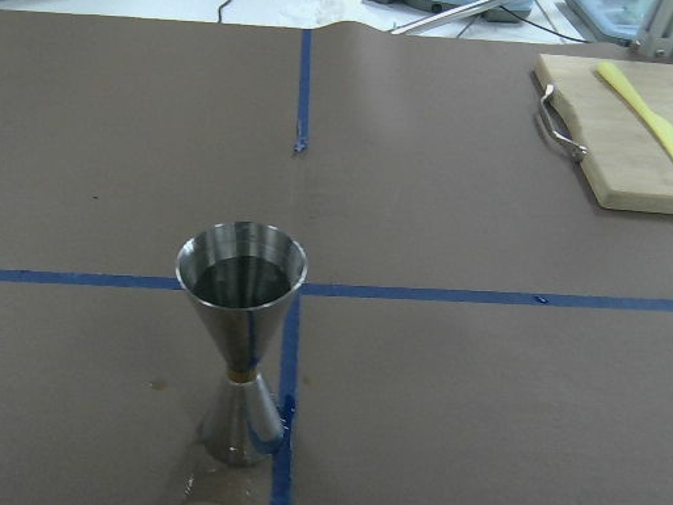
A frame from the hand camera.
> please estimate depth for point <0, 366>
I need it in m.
Roughly 0.324 m
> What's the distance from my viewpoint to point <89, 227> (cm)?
Roughly 40.7 cm
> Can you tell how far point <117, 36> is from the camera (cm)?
Roughly 59.5 cm
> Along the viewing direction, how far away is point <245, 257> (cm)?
Roughly 25.8 cm
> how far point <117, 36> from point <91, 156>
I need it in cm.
Roughly 19.5 cm
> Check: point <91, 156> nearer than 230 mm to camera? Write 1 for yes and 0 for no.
0
